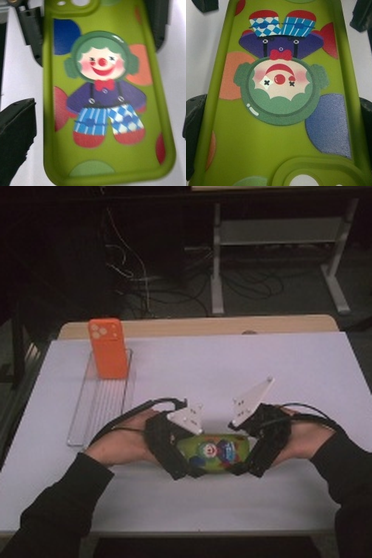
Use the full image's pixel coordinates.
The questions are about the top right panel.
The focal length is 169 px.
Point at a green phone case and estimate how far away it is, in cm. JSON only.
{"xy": [278, 151], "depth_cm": 7.0}
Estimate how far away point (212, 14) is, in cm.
20.6
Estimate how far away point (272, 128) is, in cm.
7.4
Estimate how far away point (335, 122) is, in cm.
7.3
